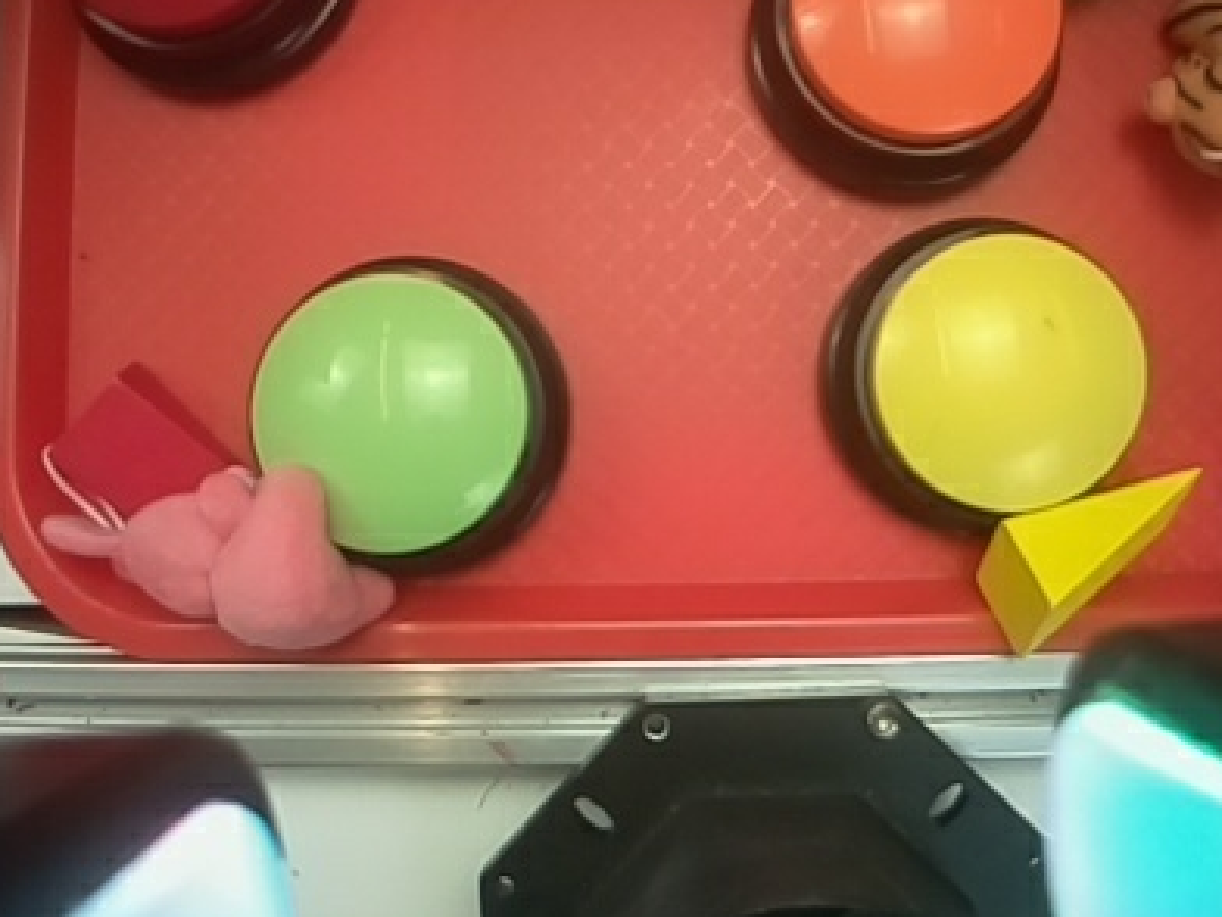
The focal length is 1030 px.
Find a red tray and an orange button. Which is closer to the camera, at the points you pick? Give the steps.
Red tray: pixel (668, 569), depth ≈ 29.5 cm
Orange button: pixel (921, 7), depth ≈ 26.4 cm
Comparison: 26.4 < 29.5
Answer: orange button
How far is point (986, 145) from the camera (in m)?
0.280
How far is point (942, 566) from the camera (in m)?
0.295
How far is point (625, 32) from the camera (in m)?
0.302
